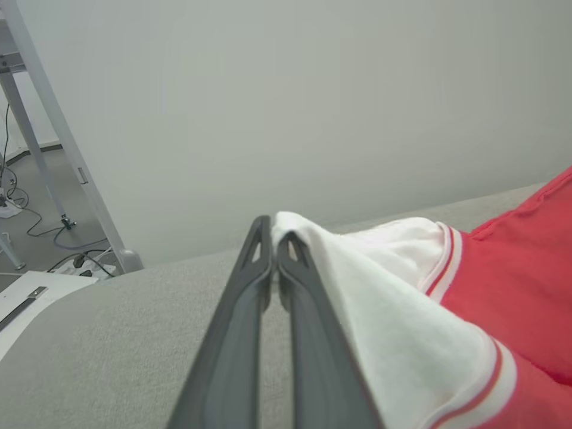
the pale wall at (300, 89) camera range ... 460 mm
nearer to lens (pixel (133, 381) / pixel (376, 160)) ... pixel (133, 381)
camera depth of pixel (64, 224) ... 1266 mm
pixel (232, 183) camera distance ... 507 mm
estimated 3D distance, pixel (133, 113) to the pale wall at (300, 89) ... 260 mm
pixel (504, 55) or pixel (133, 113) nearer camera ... pixel (133, 113)
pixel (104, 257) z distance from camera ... 1025 mm
